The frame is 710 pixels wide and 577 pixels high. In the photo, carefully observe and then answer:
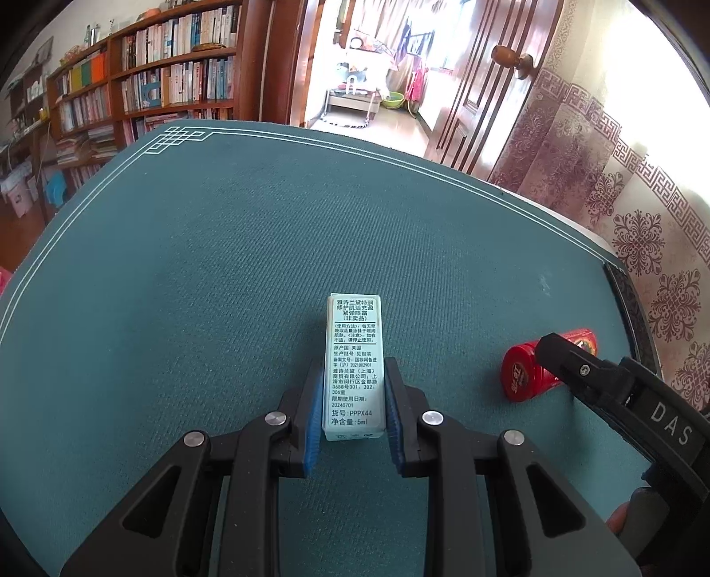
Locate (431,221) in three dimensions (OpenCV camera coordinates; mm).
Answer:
(67, -63, 213)

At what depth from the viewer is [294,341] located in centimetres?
13.7

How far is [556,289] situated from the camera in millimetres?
203

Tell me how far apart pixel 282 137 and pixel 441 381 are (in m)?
0.278

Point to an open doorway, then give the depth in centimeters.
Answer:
[368,80], 216.1 centimeters

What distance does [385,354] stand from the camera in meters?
0.141

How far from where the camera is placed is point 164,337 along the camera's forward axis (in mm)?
122

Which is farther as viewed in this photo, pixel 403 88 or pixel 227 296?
pixel 403 88

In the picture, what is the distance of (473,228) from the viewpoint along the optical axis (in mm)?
221

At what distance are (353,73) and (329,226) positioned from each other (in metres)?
2.861

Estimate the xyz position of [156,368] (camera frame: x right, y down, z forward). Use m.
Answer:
(-0.101, 0.037, 0.112)

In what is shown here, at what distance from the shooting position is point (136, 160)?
0.206 metres

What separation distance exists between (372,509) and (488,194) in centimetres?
30.9

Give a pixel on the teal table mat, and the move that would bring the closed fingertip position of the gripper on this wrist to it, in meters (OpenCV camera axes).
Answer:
(222,266), offset (-0.078, -0.053, 0.023)

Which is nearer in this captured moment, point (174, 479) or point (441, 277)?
point (174, 479)

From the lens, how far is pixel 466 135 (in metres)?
0.679

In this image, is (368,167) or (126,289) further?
(368,167)

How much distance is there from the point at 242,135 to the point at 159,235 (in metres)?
0.166

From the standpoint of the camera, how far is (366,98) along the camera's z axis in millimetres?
2408

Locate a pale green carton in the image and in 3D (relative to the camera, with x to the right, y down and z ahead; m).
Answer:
(354, 369), at (0.002, 0.029, 0.109)

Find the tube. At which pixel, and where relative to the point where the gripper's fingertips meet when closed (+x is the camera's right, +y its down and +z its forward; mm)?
[524,369], offset (97, 5, -5)
